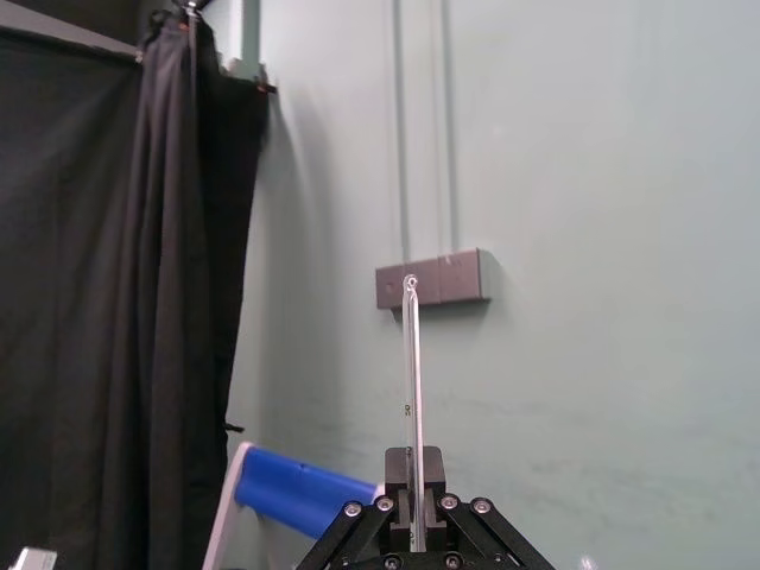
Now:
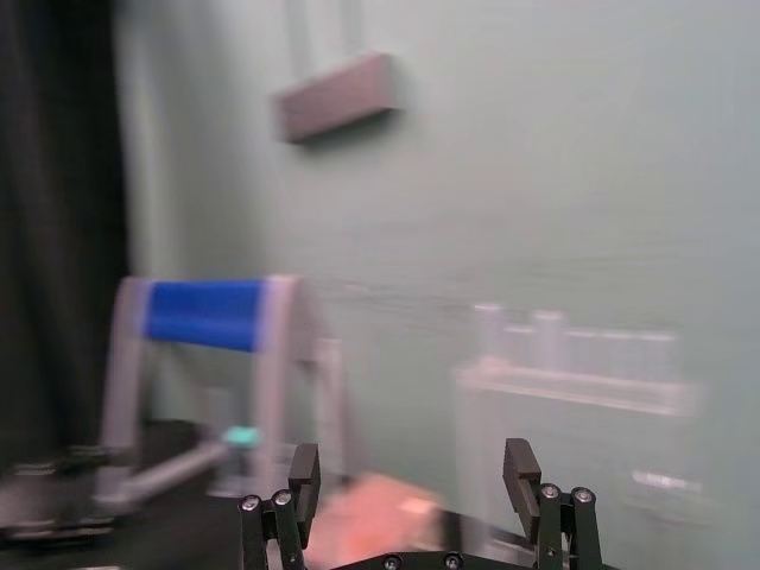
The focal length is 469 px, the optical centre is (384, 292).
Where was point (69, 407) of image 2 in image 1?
[139, 532]
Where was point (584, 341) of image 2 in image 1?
out of view
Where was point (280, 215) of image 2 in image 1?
[365, 370]
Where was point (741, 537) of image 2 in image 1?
out of view
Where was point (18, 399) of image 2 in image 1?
[98, 517]
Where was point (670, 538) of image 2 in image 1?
out of view
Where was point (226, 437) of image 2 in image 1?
out of view
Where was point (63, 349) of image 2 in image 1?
[150, 476]
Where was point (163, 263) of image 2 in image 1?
[246, 389]
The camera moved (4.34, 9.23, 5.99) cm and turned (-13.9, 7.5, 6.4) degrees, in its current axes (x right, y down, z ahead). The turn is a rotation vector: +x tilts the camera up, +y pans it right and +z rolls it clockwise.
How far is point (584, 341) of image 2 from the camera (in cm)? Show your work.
In image 1: out of view, so can't triangulate
Depth by eye ~ 33.1 cm
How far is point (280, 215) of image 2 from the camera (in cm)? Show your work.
In image 1: (365, 370)
Lens distortion: small
Corrected for the turn = (365, 370) rotated by (13.9, -7.5, -6.4) degrees = (306, 261)
Disparity in y = 261 - 215 = 46 px
Pixels from centre = 261 - 292 = -31 px
Depth = (focal length * move down - pixels from centre * move ahead) / disparity = (469 * 9.23 - (-31) * 5.99) / 46 = (4328.87 - (-185.69)) / 46 = 4514.56 / 46 = 98.1 cm
